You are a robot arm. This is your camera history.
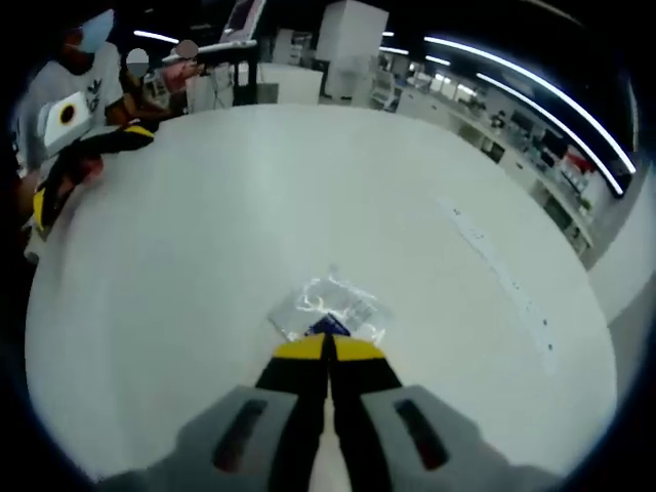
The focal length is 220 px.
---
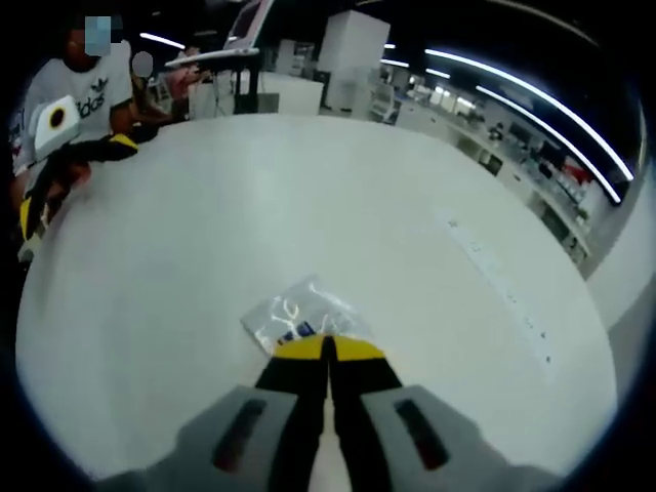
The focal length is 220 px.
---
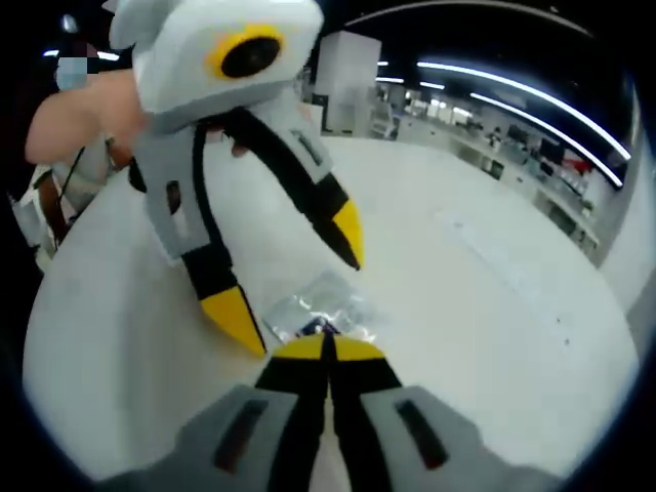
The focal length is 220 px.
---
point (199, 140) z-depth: 0.082 m
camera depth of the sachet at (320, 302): 0.149 m
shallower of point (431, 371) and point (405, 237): Point (431, 371)
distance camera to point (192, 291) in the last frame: 0.139 m
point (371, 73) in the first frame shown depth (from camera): 2.547 m
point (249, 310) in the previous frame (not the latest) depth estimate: 0.131 m
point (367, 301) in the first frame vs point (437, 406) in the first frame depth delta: 0.102 m
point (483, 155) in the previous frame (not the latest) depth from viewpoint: 2.001 m
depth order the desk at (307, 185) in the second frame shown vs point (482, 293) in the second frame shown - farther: The desk at (307, 185) in the second frame shown
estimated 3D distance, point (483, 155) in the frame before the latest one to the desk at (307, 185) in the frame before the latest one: 2.832 m
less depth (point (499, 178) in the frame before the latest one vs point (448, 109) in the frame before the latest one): Point (499, 178) in the frame before the latest one
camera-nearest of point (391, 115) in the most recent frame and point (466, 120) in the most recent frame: Point (391, 115) in the most recent frame
